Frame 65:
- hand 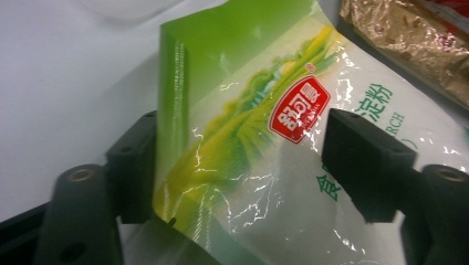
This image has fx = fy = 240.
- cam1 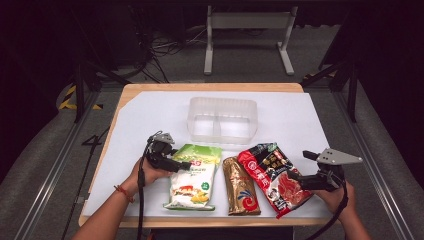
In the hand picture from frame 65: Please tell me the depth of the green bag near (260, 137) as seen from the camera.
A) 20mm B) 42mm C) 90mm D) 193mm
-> C
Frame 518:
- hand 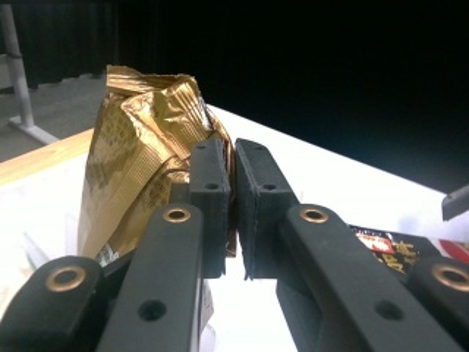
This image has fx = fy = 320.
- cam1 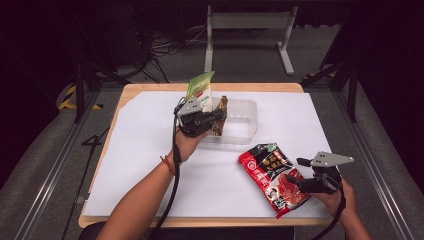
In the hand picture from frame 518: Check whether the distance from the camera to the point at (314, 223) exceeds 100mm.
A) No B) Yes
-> A
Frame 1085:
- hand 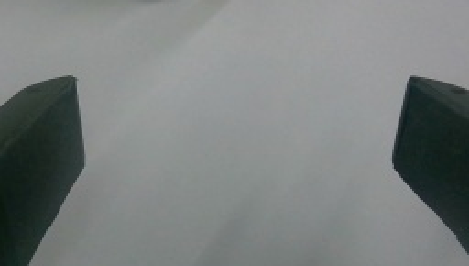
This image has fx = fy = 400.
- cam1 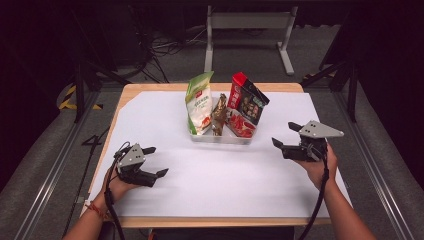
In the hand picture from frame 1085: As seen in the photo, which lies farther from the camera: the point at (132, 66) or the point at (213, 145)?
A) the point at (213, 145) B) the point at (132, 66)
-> B
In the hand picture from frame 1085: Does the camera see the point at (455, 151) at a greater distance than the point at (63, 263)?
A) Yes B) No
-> B
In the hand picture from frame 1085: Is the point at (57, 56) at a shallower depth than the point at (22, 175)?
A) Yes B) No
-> B
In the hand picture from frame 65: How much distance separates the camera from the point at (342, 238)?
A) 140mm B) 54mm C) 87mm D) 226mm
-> C
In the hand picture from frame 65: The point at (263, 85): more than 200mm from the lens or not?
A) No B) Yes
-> A
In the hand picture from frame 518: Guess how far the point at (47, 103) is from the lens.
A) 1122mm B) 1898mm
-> B
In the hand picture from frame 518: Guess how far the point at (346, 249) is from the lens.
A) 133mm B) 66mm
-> B
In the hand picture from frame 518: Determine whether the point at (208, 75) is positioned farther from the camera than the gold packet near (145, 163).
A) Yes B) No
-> A
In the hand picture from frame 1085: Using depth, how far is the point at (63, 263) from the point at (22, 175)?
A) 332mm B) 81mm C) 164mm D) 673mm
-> B
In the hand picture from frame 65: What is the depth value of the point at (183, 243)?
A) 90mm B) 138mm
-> A
